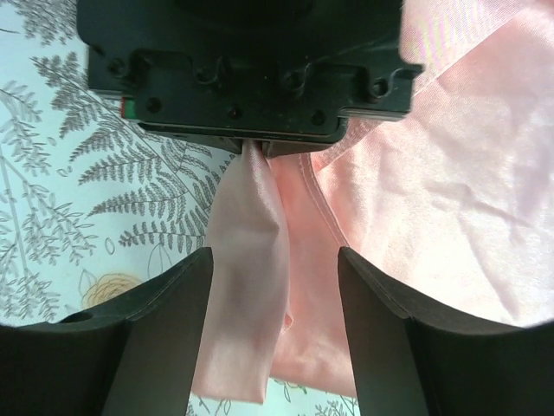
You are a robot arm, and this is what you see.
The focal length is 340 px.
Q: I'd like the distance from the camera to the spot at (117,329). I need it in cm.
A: about 6.3 centimetres
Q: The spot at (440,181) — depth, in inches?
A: about 7.4 inches
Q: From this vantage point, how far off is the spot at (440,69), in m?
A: about 0.170 metres
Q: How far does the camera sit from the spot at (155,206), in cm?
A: about 18.6 centimetres
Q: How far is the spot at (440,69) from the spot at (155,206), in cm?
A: about 16.5 centimetres
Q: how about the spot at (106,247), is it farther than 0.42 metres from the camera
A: no
